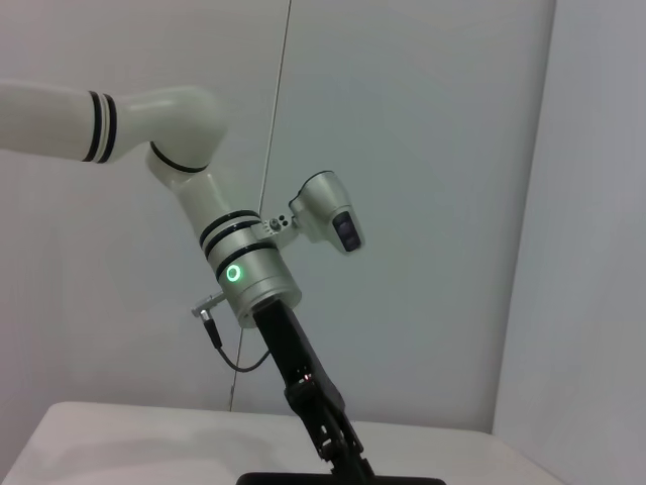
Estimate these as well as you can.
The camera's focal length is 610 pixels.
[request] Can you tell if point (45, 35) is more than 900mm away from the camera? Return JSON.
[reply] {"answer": false}
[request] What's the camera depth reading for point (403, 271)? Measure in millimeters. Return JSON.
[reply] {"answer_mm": 833}
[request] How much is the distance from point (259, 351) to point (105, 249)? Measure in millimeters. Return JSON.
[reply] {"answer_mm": 230}
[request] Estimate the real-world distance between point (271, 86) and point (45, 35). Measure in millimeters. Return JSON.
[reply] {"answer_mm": 257}
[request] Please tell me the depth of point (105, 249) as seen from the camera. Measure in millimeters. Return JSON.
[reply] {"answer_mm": 733}
